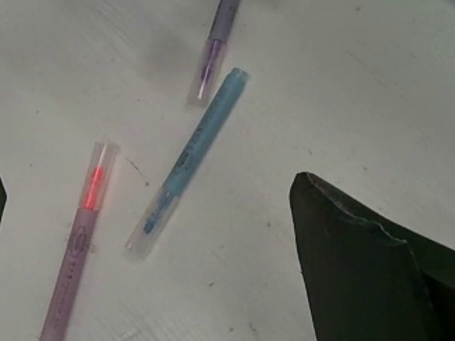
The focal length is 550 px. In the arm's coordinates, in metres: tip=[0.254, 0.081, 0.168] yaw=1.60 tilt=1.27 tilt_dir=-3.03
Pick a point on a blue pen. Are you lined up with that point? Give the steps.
Blue pen: pixel (162, 205)
Going straight down, the gripper lands at: (226, 257)
Error right in the image ≈ -0.034 m
Error up in the image ≈ 0.028 m
Image right, in the arm's axes = (cos(yaw), sin(yaw)) = (cos(1.60), sin(1.60)) = (-0.029, 1.000)
Image up, in the arm's axes = (-sin(yaw), cos(yaw)) = (-1.000, -0.029)
Move = error right × image right + error up × image up = -0.034 × (-0.029, 1.000) + 0.028 × (-1.000, -0.029) = (-0.027, -0.035) m
Target = tip + move = (0.254, 0.081) + (-0.027, -0.035) = (0.227, 0.046) m
Length of the move = √((-0.027)² + (-0.035)²) = 0.044 m
Lined up (within 0.02 m)? 0.044 ≥ 0.02, so no
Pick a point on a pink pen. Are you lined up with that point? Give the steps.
Pink pen: pixel (104, 150)
Going straight down, the gripper lands at: (226, 257)
Error right in the image ≈ -0.071 m
Error up in the image ≈ 0.063 m
Image right, in the arm's axes = (cos(yaw), sin(yaw)) = (cos(1.60), sin(1.60)) = (-0.029, 1.000)
Image up, in the arm's axes = (-sin(yaw), cos(yaw)) = (-1.000, -0.029)
Move = error right × image right + error up × image up = -0.071 × (-0.029, 1.000) + 0.063 × (-1.000, -0.029) = (-0.061, -0.073) m
Target = tip + move = (0.254, 0.081) + (-0.061, -0.073) = (0.193, 0.008) m
Length of the move = √((-0.061)² + (-0.073)²) = 0.095 m
Lined up (within 0.02 m)? 0.095 ≥ 0.02, so no
